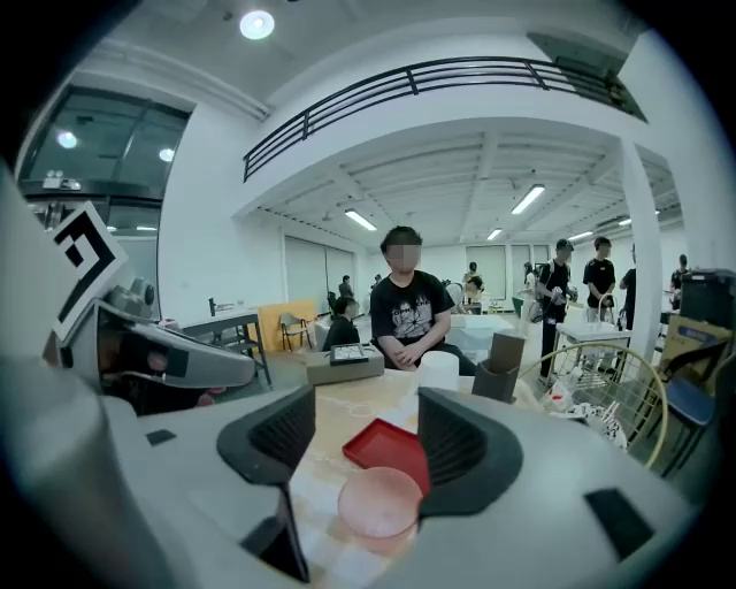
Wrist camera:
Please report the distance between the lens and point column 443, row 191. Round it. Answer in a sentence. Measured from the camera, point column 443, row 191 is 2.7 m away.
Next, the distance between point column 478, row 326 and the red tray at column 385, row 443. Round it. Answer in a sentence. The segment joining point column 478, row 326 and the red tray at column 385, row 443 has a length of 1.8 m.
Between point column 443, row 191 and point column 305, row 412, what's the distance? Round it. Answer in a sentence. Measured in 3D, the distance from point column 443, row 191 to point column 305, row 412 is 3.5 m.
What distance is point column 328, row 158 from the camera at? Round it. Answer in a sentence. From the viewpoint of this photo, point column 328, row 158 is 1.5 m away.
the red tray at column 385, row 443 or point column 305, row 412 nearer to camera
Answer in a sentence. Of the red tray at column 385, row 443 and point column 305, row 412, the one in front from the camera's view is point column 305, row 412.
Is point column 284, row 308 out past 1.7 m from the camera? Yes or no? Yes.
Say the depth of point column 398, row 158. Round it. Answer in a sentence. From the viewpoint of this photo, point column 398, row 158 is 1.8 m away.
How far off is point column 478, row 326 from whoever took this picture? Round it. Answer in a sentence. The camera is separated from point column 478, row 326 by 1.7 m.
